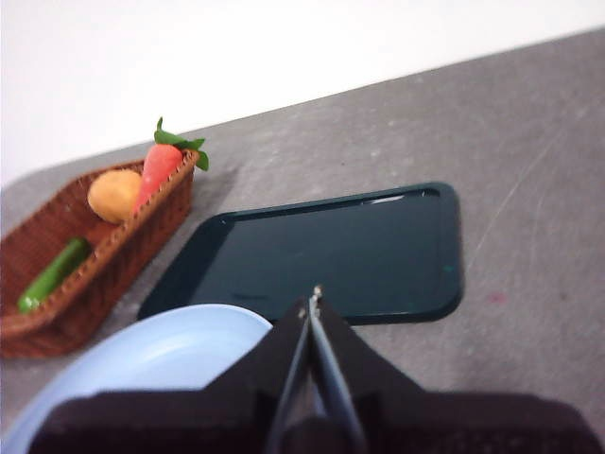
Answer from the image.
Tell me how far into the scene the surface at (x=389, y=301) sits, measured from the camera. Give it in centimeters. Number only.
29.3
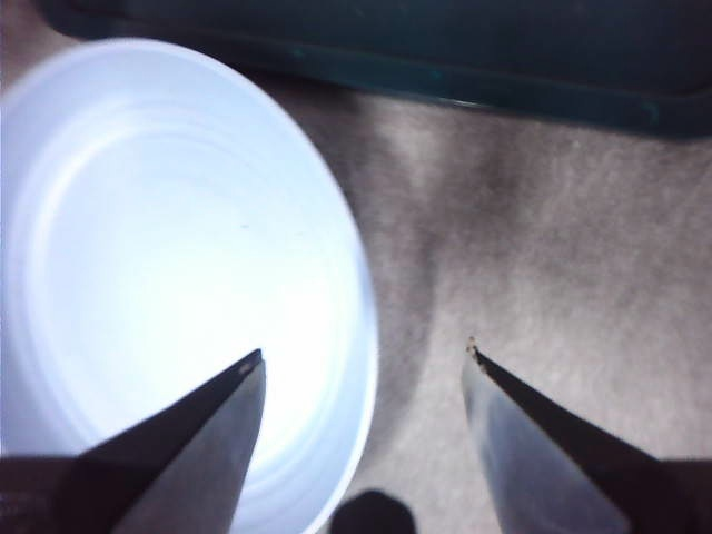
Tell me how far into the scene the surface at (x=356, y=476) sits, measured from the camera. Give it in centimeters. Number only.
18.8
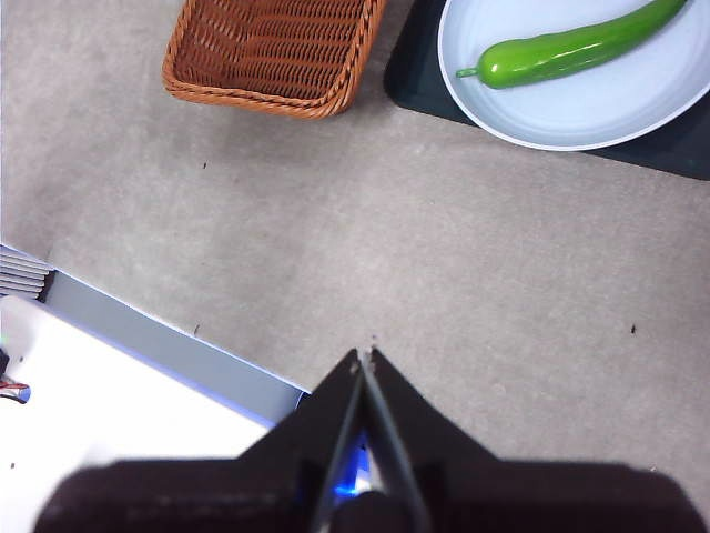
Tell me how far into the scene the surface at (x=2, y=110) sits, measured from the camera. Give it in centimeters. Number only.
62.4
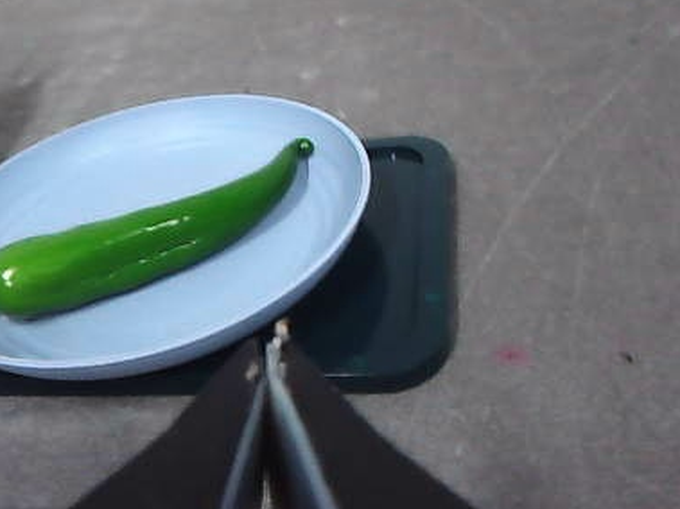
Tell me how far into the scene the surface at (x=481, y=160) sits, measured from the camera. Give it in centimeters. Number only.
39.0
